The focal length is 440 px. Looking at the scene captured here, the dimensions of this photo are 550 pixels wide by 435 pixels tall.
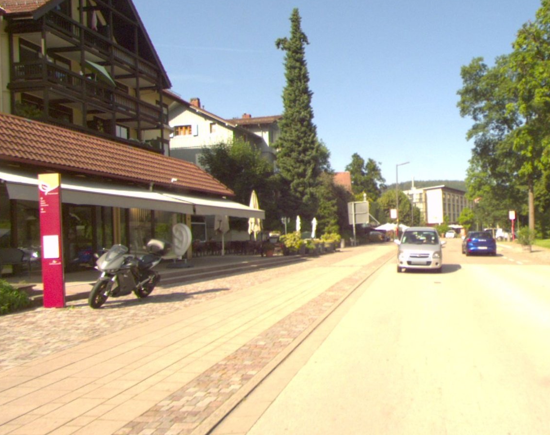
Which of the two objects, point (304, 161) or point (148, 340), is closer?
point (148, 340)

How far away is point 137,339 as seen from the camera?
24.6 feet

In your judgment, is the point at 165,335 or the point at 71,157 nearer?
the point at 165,335

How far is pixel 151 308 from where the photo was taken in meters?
10.3

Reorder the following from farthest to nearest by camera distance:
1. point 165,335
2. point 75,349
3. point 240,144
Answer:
point 240,144 → point 165,335 → point 75,349

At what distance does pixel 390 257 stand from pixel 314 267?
255 inches

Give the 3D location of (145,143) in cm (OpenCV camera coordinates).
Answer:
(-741, -458, 3112)

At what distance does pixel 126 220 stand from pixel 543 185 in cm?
6796

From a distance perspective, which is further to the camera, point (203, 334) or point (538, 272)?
point (538, 272)

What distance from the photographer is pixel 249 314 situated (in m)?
9.09

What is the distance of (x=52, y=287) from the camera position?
1268cm

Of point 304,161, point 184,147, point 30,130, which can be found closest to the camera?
point 30,130

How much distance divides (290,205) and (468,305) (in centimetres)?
3161

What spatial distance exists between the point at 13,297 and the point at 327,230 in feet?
94.6

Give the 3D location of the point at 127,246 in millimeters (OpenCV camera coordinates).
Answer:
(-5026, 1106, 18455)

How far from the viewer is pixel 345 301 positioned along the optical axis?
10.2 meters

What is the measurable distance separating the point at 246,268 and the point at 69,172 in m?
7.10

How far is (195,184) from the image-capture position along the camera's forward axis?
20.5 m

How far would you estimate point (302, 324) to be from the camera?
799cm

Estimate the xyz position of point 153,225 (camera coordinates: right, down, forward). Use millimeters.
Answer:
(-4267, 325, 18873)

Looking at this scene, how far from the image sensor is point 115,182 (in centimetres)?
1650

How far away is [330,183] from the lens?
152 ft

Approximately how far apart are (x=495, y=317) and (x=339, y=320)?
2993mm
